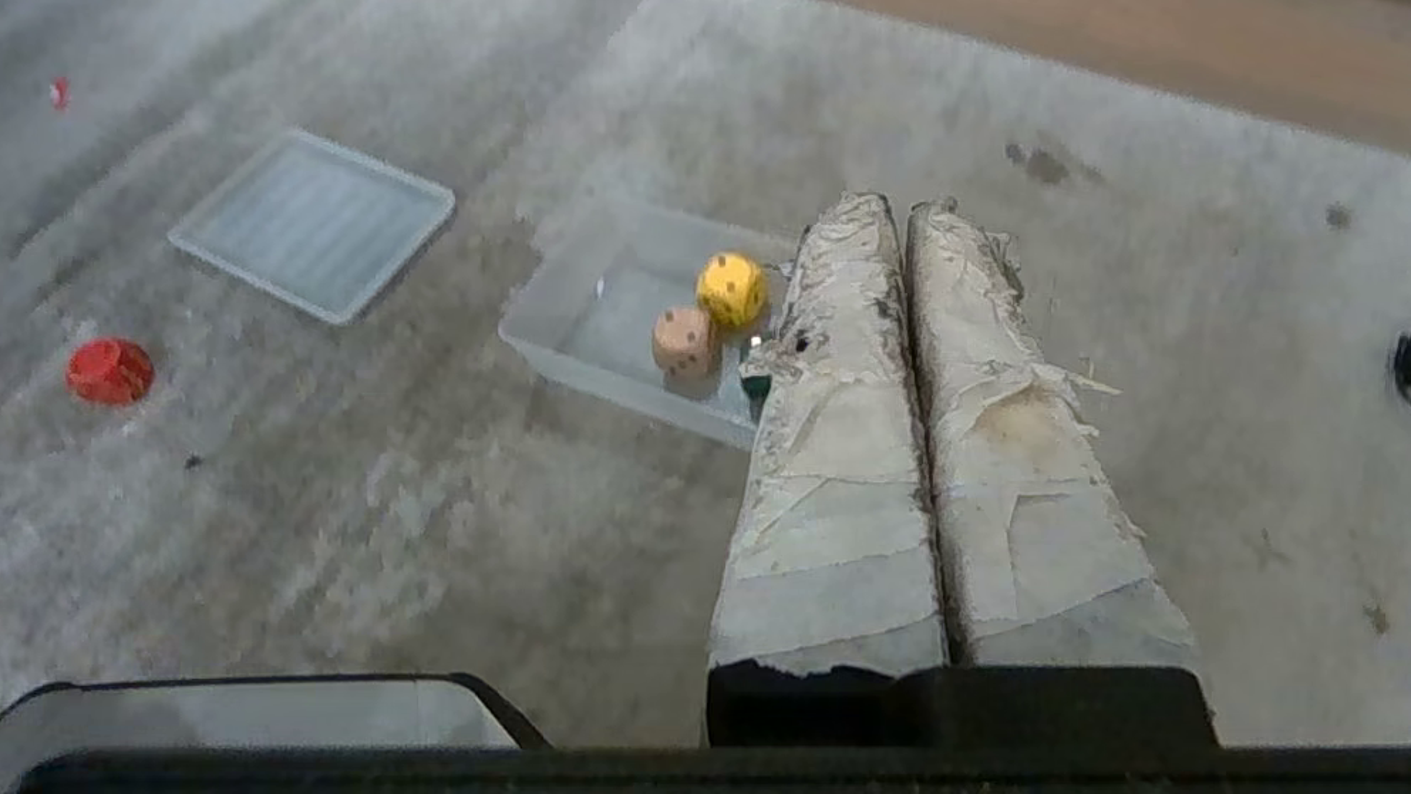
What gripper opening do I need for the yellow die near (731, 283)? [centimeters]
Around 6.4 centimeters across.
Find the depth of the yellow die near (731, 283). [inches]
It's 32.3 inches away.
